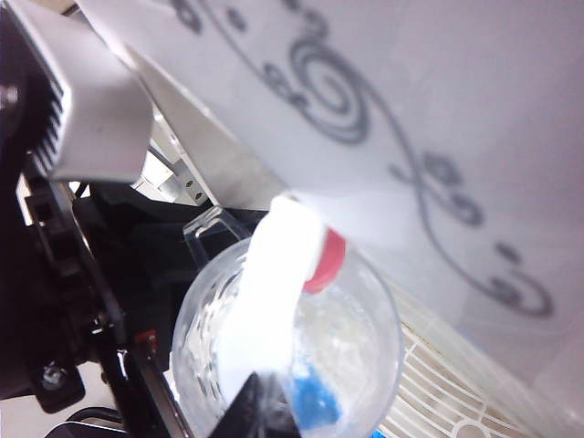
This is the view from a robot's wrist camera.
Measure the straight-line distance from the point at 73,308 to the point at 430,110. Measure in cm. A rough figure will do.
13
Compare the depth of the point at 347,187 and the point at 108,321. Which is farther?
point at 108,321
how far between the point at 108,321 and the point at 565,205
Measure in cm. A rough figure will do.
14
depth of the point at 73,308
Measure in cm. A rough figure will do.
13
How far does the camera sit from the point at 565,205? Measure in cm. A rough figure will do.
3
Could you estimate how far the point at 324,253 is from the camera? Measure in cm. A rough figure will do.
10
